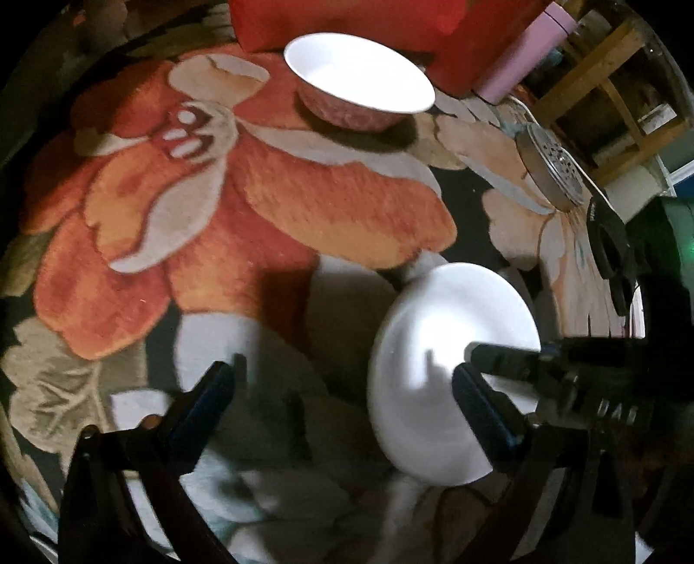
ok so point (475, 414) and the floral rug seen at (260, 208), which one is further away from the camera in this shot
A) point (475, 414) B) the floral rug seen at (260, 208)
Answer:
B
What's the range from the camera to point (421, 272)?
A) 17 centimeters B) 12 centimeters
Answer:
A
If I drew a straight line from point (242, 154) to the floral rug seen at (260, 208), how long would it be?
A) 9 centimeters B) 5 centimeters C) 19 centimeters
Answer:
B
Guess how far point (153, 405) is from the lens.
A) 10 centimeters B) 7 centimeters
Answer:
A
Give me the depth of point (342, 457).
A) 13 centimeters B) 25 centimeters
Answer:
A
